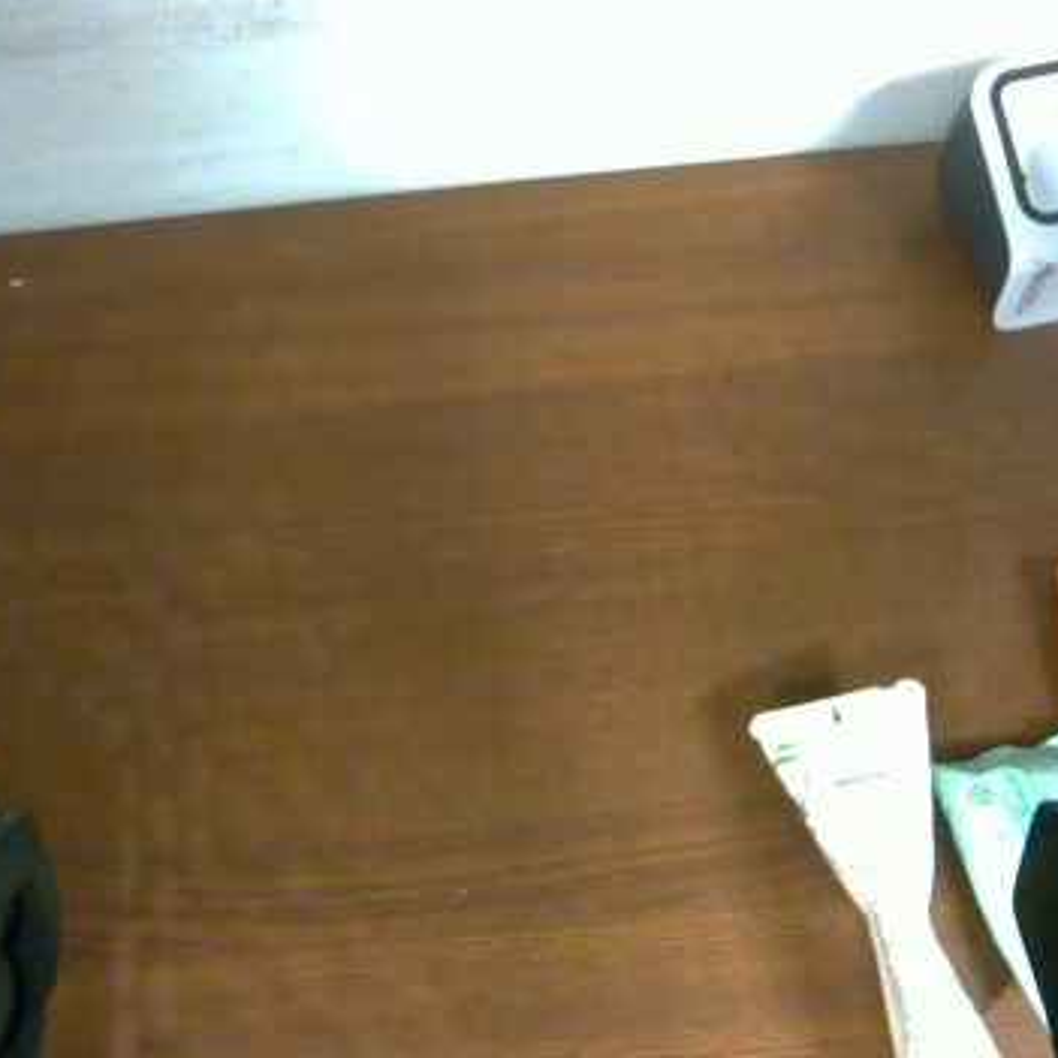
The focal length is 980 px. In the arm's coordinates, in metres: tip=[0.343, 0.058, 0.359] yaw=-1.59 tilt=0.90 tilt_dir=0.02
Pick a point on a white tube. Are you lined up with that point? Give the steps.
White tube: at (845, 743)
Spot straight below the gripper: (581, 953)
Gap right in the image ≈ 0.118 m
Gap up in the image ≈ 0.086 m
Image right, in the arm's axes = (cos(yaw), sin(yaw)) = (cos(-1.59), sin(-1.59)) = (-0.019, -1.000)
Image up, in the arm's axes = (-sin(yaw), cos(yaw)) = (1.000, -0.019)
Move = gap right * image right + gap up * image up = 0.118 * (-0.019, -1.000) + 0.086 * (1.000, -0.019) = (0.084, -0.120) m
Target = tip + move = (0.343, 0.058) + (0.084, -0.120) = (0.427, -0.062) m
Length of the move = sqrt(0.084^2 + (-0.120)^2) = 0.146 m
Lined up (within 0.02 m)? 0.146 >= 0.02, so no
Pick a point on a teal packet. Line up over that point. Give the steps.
Teal packet: at (993, 788)
Spot straight below the gripper: (581, 953)
Gap right in the image ≈ 0.184 m
Gap up in the image ≈ 0.069 m
Image right, in the arm's axes = (cos(yaw), sin(yaw)) = (cos(-1.59), sin(-1.59)) = (-0.019, -1.000)
Image up, in the arm's axes = (-sin(yaw), cos(yaw)) = (1.000, -0.019)
Move = gap right * image right + gap up * image up = 0.184 * (-0.019, -1.000) + 0.069 * (1.000, -0.019) = (0.066, -0.185) m
Target = tip + move = (0.343, 0.058) + (0.066, -0.185) = (0.409, -0.127) m
Length of the move = sqrt(0.066^2 + (-0.185)^2) = 0.196 m
Lined up to begin with (within 0.02 m)? 0.196 >= 0.02, so no
